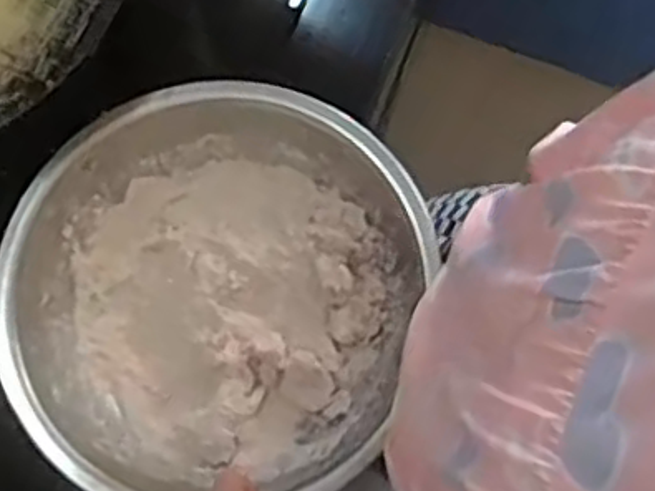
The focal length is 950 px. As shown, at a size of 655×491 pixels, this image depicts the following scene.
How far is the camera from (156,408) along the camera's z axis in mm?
666

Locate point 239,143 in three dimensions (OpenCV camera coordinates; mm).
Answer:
(-63, -74, 685)

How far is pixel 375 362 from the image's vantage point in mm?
660

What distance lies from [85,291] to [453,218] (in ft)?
1.204

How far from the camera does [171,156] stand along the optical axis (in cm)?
69.0

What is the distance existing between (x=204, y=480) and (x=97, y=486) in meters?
0.076

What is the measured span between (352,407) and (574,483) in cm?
30.7

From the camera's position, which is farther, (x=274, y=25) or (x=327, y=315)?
(x=274, y=25)

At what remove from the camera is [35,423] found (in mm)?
591

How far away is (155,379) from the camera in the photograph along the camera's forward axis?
0.673 metres

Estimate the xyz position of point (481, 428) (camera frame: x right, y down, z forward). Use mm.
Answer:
(67, 80, 416)

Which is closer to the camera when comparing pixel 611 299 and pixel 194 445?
pixel 611 299

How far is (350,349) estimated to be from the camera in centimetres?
66.7

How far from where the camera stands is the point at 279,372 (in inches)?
25.71

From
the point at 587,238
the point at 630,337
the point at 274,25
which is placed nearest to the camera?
the point at 630,337

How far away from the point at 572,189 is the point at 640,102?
0.063 m

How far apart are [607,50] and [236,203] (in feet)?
1.608

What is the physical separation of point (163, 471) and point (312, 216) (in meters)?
0.201

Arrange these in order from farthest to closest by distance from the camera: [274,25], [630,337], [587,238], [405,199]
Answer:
[274,25] → [405,199] → [587,238] → [630,337]

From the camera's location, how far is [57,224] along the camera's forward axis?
65.8cm

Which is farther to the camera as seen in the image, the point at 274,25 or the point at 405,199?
the point at 274,25

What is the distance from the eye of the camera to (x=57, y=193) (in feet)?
2.138

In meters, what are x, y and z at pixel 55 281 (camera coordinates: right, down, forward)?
(-0.186, 0.024, 0.659)
